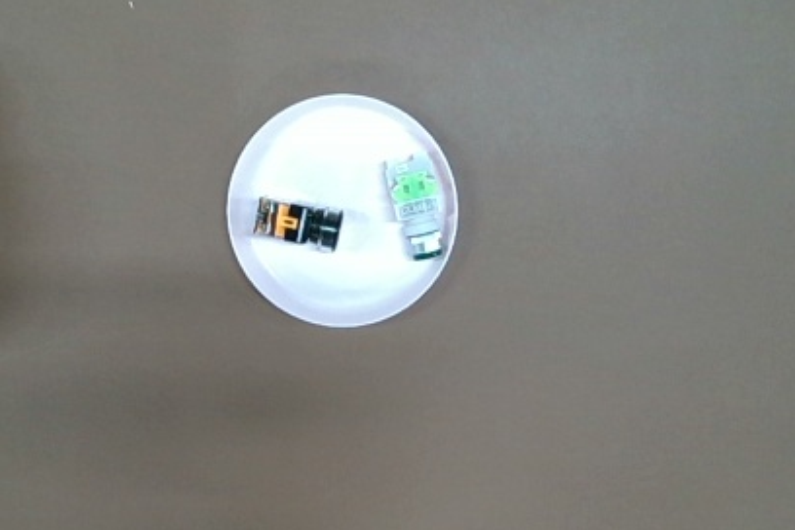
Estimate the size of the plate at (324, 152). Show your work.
Actual size ~ 18.3 cm
Edge pixels: (341, 96), (341, 326)
Size in pixels = 326 - 96 = 230 px
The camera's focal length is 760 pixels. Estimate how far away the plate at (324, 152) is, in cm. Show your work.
Depth = focal length * actual size / size in pixels = 760 * 18.3 / 230 = 60.5 cm
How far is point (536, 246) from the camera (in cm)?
61.3
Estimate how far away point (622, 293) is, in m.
0.617
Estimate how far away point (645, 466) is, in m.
0.646
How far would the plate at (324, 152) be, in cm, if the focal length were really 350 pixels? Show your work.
Depth = focal length * actual size / size in pixels = 350 * 18.3 / 230 = 27.8 cm
